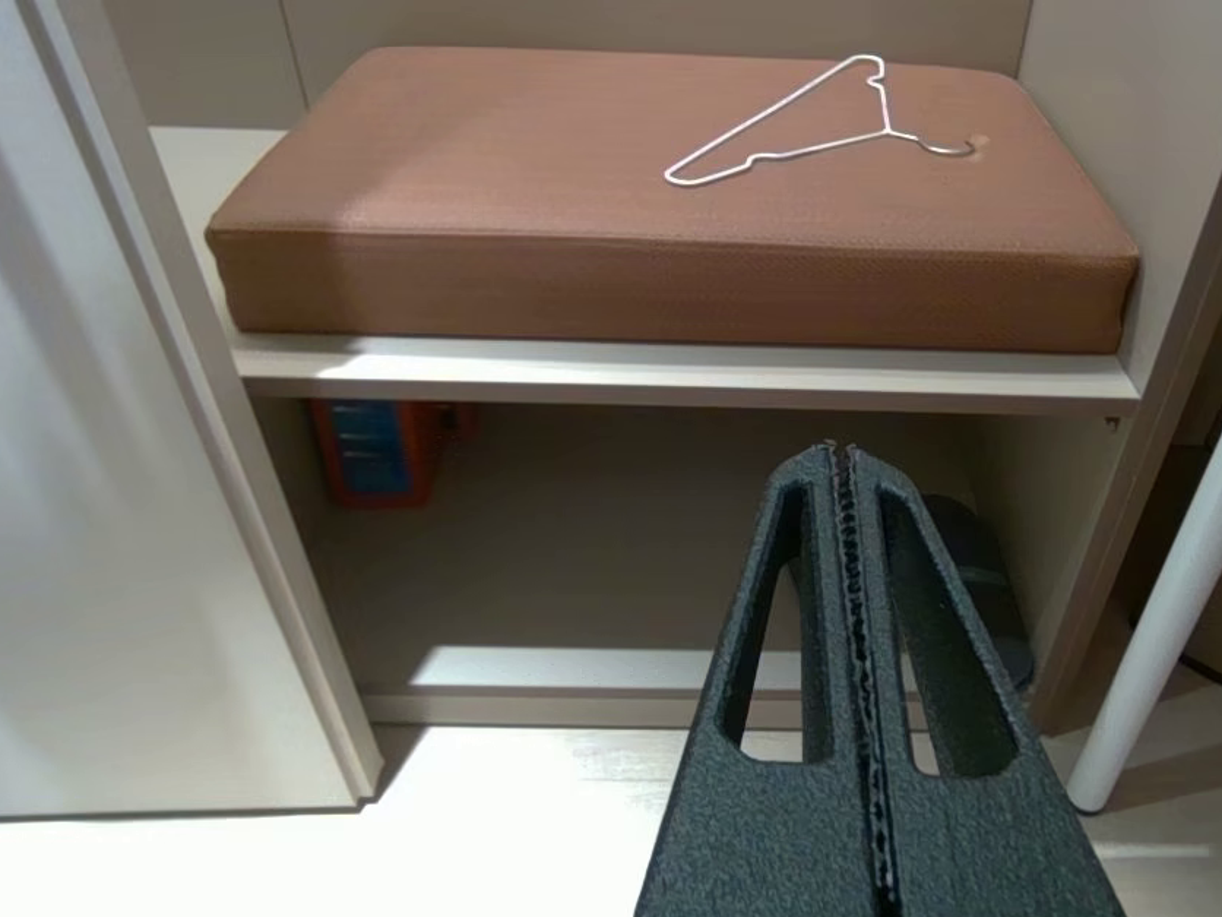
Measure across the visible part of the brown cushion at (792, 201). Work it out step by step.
Physical size ~ 68.3 cm
Edges: (238, 186), (1108, 210)
Apparent size = sqrt((1108 - 238)**2 + (210 - 186)**2) = 870 px
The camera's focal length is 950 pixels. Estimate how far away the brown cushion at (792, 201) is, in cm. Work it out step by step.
Distance = focal length * physical size / apparent size = 950 * 68.3 / 870 = 74.6 cm
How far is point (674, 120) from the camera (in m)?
0.85
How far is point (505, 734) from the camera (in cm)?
97.8
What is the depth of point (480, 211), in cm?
70.5
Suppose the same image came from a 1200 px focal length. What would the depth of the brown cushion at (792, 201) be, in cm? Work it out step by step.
Distance = focal length * physical size / apparent size = 1200 * 68.3 / 870 = 94.2 cm
